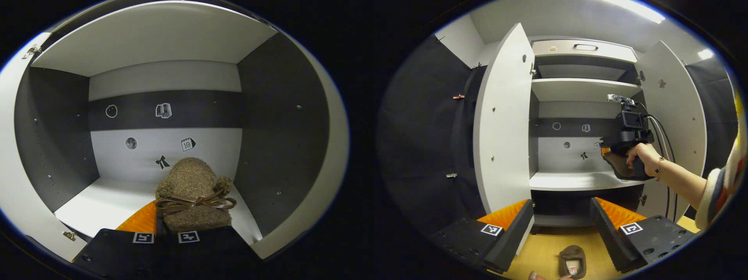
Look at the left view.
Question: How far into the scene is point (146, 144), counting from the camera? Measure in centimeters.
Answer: 34.4 cm

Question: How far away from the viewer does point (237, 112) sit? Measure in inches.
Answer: 13.2 in

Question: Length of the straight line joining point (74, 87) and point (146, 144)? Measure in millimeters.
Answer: 319 mm

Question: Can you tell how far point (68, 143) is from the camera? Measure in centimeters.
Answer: 22.7 cm

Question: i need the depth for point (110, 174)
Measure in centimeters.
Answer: 36.4 cm

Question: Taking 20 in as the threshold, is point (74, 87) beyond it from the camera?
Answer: No

